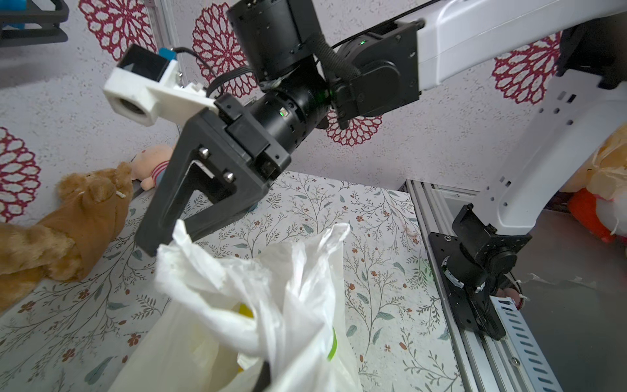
i need the depth for pixel <544, 173>
Answer in mm. Digits only.
280

How far would I have to move to get from pixel <117, 143> to pixel <544, 173> in a straight line (mm)? Digits only.
804

the depth at pixel <368, 354> (mm)? Digits only.
327

Which is farther away in this picture, pixel <352, 216> or pixel <457, 171>?
pixel <457, 171>

What's the distance from my viewpoint to pixel <414, 207> (mm)? Digits only.
596

